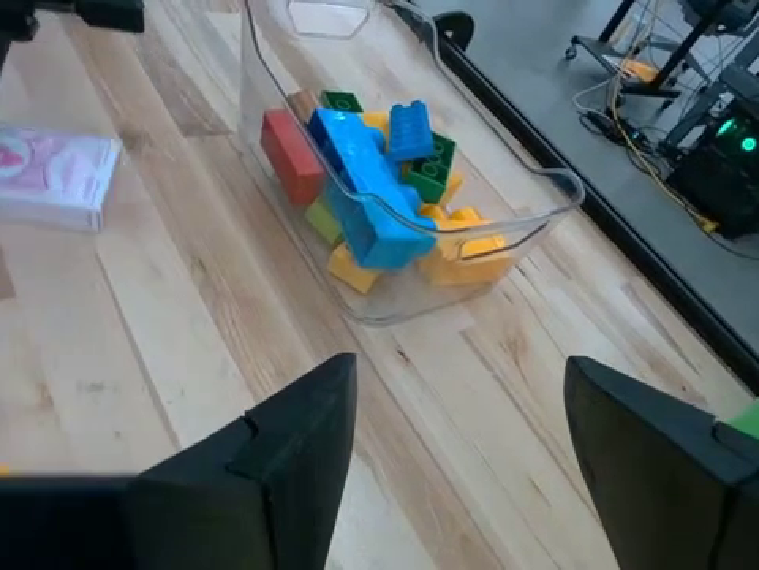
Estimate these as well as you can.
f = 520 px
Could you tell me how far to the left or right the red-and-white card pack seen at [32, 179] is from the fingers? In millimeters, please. Left by 240 mm.
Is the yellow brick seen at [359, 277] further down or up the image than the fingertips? Up.
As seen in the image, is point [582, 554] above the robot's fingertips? No.
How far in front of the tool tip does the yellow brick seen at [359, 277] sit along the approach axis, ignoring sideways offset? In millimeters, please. 243 mm.
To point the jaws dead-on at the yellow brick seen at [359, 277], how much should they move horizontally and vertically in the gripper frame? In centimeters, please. Left by 4.8 cm and down by 6.5 cm.
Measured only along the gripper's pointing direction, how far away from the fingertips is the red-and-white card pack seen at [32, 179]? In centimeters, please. 21.3 cm.
